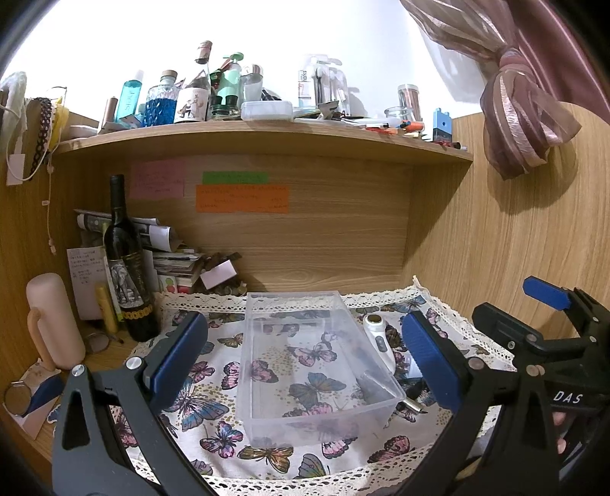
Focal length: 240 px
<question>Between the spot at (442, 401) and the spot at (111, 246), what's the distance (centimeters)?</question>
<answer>42.5 centimeters</answer>
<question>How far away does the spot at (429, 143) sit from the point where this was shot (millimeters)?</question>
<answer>314 millimeters</answer>
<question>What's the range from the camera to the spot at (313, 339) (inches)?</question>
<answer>15.3 inches</answer>
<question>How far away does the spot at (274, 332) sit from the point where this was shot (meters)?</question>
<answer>0.401 meters</answer>
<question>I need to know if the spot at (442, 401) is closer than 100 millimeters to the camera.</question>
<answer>yes</answer>
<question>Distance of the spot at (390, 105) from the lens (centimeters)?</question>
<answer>51.5 centimeters</answer>
